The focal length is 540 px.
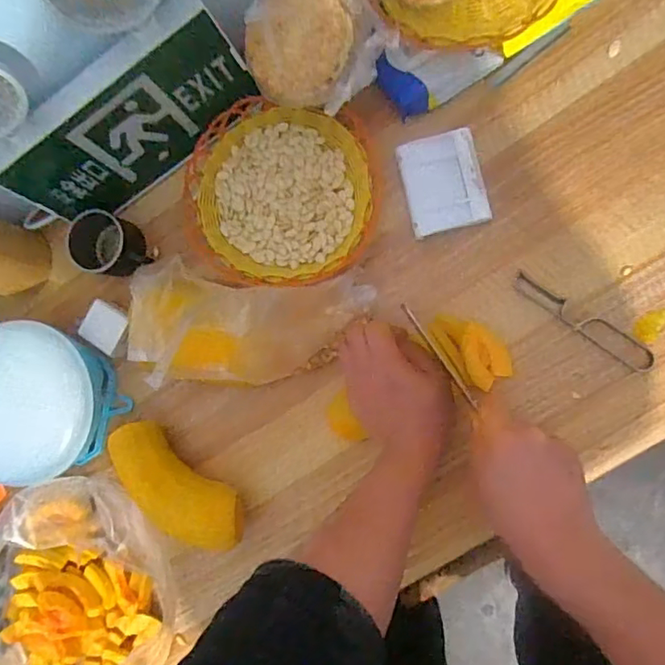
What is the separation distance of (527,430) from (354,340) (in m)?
0.179

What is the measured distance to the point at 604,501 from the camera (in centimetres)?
122.0

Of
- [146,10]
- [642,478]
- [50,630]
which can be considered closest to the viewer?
[146,10]

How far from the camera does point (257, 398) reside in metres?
0.610

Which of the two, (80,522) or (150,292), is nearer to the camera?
(150,292)

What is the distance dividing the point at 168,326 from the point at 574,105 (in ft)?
1.505

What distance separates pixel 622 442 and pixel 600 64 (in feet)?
1.241

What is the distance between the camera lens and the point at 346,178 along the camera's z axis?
1.900 feet

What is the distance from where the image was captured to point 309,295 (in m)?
0.504

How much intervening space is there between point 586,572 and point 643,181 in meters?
0.375

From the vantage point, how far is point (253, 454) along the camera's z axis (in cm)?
60.9

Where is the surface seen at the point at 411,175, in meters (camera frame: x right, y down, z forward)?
(0.083, -0.164, 0.565)

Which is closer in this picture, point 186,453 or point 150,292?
point 150,292

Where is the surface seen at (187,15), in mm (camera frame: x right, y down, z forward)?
(-130, -285, 487)

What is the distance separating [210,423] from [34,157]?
12.98 inches

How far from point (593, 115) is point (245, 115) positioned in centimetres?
36.3

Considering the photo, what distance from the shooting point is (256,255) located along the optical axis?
0.590m

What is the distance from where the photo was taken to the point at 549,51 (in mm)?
554

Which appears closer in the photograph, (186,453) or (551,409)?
(551,409)

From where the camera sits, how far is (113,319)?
0.638m

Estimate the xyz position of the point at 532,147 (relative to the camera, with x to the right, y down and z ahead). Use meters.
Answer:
(0.205, -0.190, 0.556)

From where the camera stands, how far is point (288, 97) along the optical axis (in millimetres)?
512

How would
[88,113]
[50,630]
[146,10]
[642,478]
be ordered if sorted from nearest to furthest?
[146,10] → [88,113] → [50,630] → [642,478]
